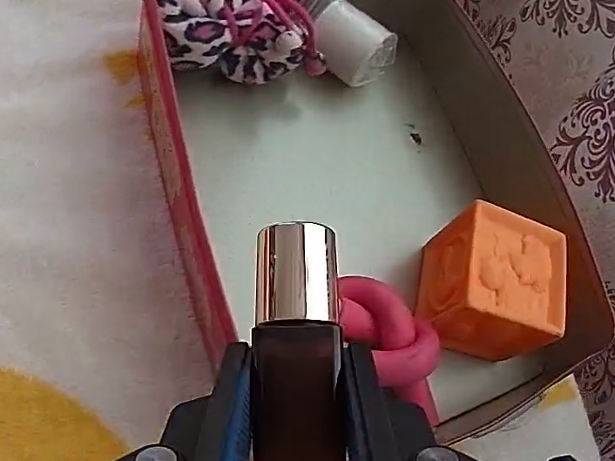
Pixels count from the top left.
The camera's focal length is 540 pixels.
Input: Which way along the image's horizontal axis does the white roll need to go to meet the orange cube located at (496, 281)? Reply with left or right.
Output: Right.
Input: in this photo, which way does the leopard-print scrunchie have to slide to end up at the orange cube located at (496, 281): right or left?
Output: Right.
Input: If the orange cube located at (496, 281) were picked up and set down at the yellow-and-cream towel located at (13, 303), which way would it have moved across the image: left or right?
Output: Left.
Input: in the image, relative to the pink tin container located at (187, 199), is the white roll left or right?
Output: Right.
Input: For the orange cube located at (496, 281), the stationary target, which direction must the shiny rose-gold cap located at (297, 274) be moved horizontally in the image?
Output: Right.
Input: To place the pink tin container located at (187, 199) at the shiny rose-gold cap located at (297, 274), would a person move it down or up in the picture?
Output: Down.
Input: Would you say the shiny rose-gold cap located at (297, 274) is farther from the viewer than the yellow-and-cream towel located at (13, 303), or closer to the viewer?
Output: Closer.
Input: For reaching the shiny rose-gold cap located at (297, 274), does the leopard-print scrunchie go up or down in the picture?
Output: Down.
